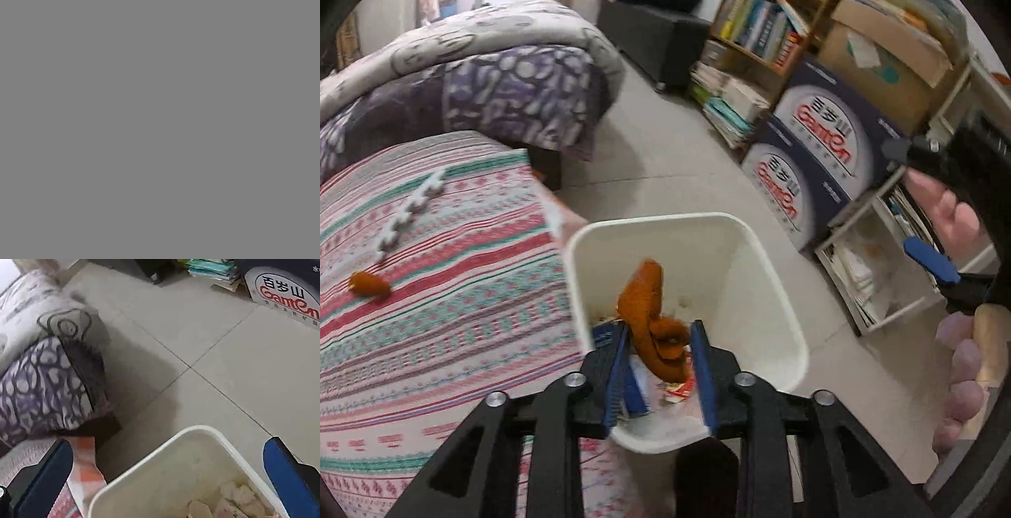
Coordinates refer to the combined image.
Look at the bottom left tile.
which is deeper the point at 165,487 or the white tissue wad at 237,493 I think the white tissue wad at 237,493.
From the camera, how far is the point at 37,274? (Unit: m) 1.284 m, roughly.
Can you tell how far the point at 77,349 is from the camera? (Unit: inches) It's roughly 23.4 in from the lens.
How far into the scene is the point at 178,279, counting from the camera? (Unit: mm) Its depth is about 1123 mm.
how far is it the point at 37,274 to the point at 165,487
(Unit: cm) Around 145.3 cm.
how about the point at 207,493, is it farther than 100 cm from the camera No
